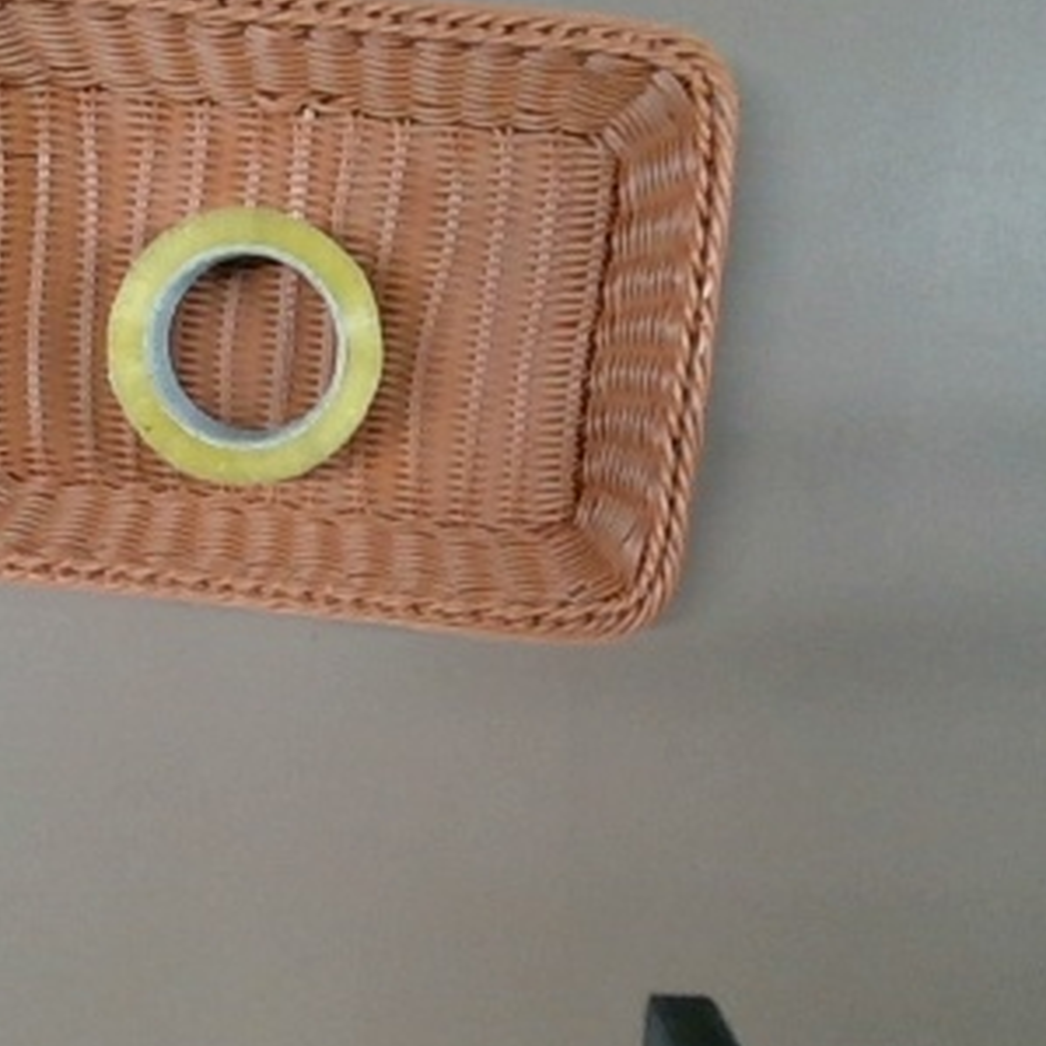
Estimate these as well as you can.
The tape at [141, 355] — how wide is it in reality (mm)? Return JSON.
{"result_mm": 114}

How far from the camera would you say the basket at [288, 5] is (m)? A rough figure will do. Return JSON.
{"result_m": 0.54}

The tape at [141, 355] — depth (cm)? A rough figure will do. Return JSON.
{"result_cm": 56}

